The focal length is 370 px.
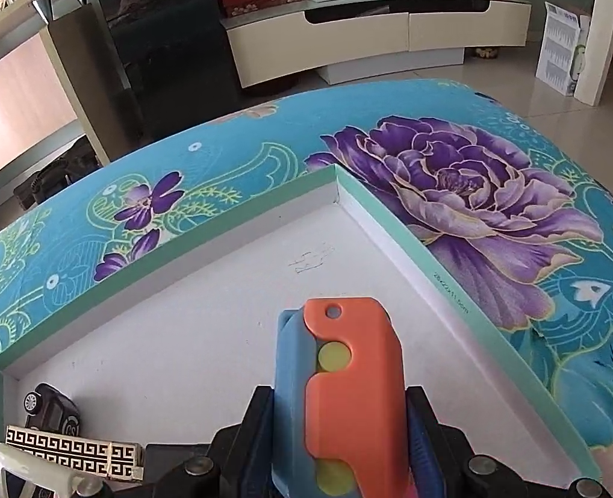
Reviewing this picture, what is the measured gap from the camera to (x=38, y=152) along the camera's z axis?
4.290 feet

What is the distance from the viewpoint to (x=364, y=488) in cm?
8.5

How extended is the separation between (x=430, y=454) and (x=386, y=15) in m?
1.403

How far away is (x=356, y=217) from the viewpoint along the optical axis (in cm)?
23.8

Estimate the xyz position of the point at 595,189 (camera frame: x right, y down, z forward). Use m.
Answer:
(0.231, -0.059, 0.231)

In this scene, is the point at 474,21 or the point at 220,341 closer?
the point at 220,341

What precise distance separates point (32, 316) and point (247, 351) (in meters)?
0.206

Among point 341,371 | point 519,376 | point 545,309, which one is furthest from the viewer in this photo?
point 545,309

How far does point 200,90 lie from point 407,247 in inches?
45.21

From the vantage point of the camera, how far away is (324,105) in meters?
0.341

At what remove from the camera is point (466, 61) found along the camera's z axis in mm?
1447

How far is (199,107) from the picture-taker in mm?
1162

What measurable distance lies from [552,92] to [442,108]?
1404 millimetres

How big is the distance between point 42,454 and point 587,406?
279 millimetres

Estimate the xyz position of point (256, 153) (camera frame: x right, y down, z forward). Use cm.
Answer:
(-4.3, -8.1, 30.6)

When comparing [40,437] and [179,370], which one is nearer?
[40,437]

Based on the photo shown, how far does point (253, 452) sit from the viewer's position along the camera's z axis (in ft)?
0.266

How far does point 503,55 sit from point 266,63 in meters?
1.220

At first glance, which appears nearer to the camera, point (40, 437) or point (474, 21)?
point (40, 437)

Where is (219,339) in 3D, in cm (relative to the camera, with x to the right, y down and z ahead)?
(-5.0, 5.0, 20.0)

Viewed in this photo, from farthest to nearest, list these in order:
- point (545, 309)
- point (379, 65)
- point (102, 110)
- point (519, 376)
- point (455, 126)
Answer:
point (379, 65) > point (102, 110) > point (455, 126) > point (545, 309) > point (519, 376)

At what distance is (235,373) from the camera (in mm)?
184

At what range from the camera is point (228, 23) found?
107.3 cm
